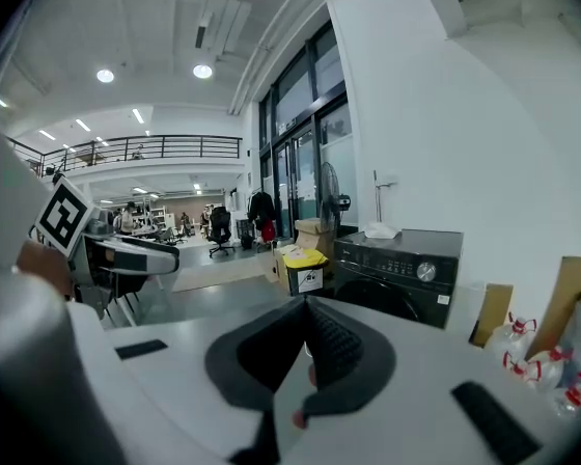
Roughly how far is the spot at (410,193) from the spot at (249,224) in the actual scene? Reply in plain English.
Answer: The spot at (410,193) and the spot at (249,224) sit about 4.22 m from each other.
How much more remote from the camera is the spot at (249,224) than the machine at (406,272)? Reply in plain English.
Answer: In this image, the spot at (249,224) is behind the machine at (406,272) by roughly 4.14 m.
How far away from the viewer does the spot at (410,193) sit? Reply in plain English.
Answer: In this image, the depth of the spot at (410,193) is roughly 1.03 m.
Depth estimate for the spot at (243,103), please. Reply in plain English.
Answer: The depth of the spot at (243,103) is 4.39 m.
